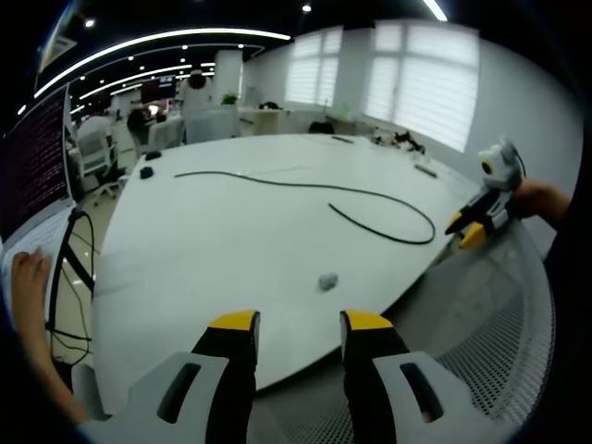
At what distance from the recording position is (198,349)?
6.3 centimetres

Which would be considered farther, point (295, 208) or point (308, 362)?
point (295, 208)

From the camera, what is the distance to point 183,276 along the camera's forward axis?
0.945 ft

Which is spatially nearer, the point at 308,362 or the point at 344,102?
the point at 308,362

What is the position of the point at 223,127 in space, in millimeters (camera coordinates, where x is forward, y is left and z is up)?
(1250, 559, 716)

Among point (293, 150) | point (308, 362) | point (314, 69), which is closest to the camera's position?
point (308, 362)

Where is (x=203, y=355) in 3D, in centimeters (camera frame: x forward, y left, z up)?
(5.9, 3.8, -5.3)

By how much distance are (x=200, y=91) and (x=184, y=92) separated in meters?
0.225

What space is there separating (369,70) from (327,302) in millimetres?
3142

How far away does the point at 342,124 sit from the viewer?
2.484 m

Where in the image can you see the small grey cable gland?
[327,281]

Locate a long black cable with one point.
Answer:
[305,185]

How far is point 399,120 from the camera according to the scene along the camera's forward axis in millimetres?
2100

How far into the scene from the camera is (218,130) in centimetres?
123.6

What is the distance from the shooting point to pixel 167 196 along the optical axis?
19.05 inches

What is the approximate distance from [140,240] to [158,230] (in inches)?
2.06

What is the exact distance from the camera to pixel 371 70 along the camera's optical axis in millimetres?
2068

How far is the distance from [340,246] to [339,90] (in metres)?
3.241

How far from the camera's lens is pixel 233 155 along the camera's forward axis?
79.2cm
